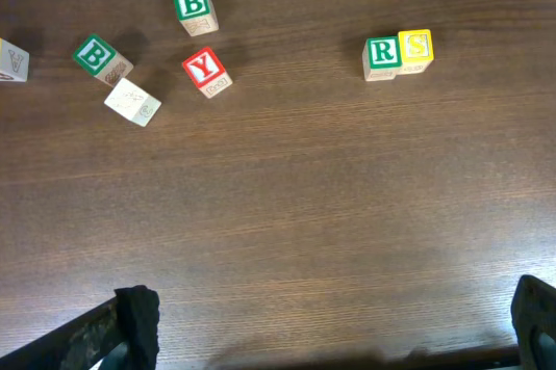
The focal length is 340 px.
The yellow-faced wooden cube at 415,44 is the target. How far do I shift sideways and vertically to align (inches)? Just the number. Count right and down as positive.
3, -2
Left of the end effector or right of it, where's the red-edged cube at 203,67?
left
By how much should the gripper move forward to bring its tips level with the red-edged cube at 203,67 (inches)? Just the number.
10
